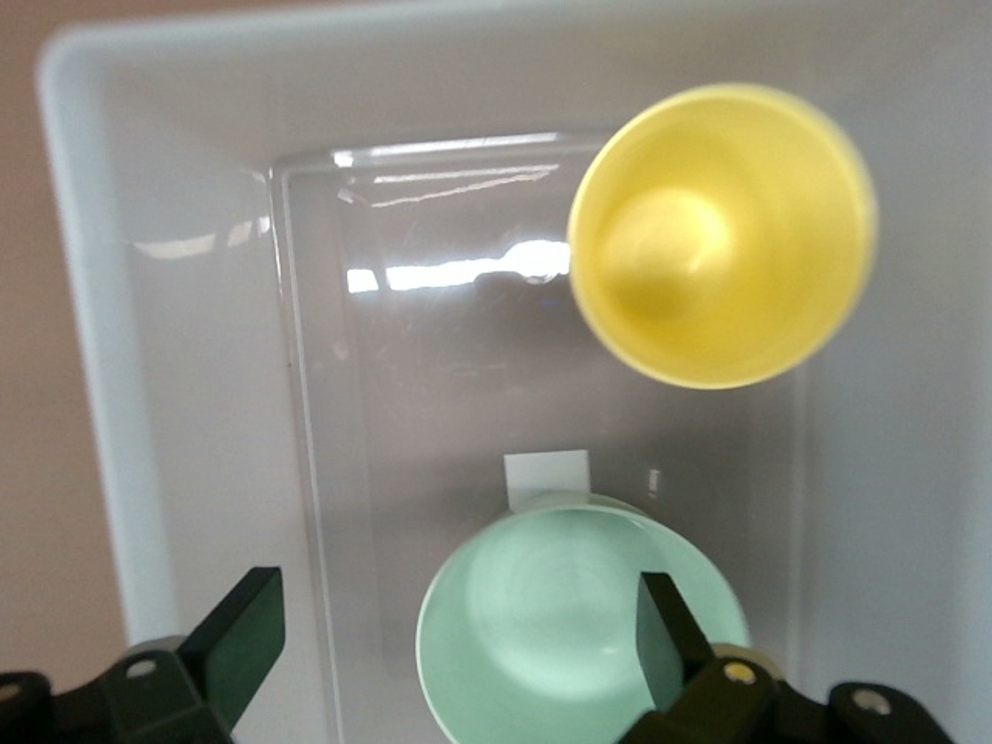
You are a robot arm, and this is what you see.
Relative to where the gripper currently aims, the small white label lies 0.030 m to the right and 0.013 m up.
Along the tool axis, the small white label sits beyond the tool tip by 0.096 m.
